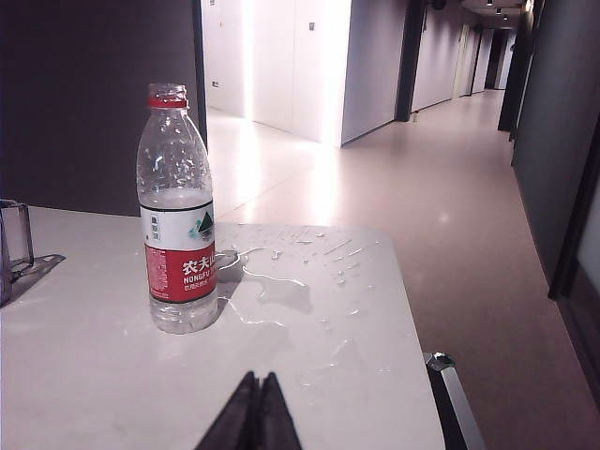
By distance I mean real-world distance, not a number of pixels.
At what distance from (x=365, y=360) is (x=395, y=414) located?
2.58 inches

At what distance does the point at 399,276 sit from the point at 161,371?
0.311m

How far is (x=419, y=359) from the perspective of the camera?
39.4 centimetres

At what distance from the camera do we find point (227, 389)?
1.139ft

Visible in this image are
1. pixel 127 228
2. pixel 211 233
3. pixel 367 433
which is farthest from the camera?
pixel 127 228

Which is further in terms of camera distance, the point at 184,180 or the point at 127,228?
the point at 127,228

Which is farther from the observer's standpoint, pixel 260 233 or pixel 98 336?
pixel 260 233

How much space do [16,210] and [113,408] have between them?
27.9 cm

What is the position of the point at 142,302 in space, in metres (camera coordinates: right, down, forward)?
(-0.177, 0.086, 0.465)

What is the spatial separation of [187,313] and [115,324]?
0.081 metres

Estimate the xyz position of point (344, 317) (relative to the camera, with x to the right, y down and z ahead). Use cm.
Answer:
(4.2, 10.0, 45.3)

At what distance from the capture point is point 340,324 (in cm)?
44.0

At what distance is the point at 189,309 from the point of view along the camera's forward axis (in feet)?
1.329

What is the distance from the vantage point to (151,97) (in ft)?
1.148

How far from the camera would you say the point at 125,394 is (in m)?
0.338

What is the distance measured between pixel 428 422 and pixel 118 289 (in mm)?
356

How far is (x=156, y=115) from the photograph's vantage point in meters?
0.355

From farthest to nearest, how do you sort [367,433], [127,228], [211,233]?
[127,228], [211,233], [367,433]

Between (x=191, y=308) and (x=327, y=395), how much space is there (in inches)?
5.94

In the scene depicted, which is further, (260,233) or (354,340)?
(260,233)

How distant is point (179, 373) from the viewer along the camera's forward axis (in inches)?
14.30

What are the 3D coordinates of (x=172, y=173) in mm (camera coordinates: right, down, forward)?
(-110, -42, 356)

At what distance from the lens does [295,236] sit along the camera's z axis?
25.79 inches
